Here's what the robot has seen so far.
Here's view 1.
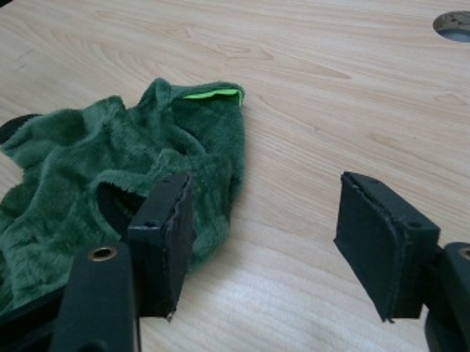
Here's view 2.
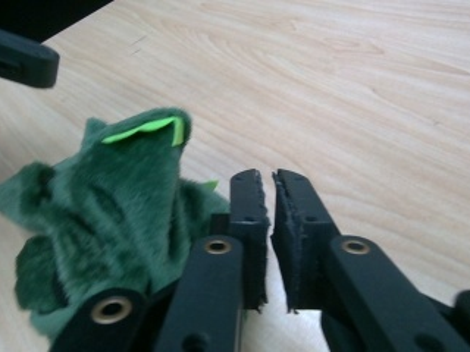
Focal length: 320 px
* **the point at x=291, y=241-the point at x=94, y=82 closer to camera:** The point at x=291, y=241
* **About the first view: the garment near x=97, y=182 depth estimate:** 0.19 m
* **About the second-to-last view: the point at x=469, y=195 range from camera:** 0.18 m
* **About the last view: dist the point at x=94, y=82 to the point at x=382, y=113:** 0.30 m
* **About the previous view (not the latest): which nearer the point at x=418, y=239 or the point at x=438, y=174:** The point at x=418, y=239
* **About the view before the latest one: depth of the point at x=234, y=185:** 0.20 m
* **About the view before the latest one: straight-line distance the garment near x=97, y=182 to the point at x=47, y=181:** 0.04 m
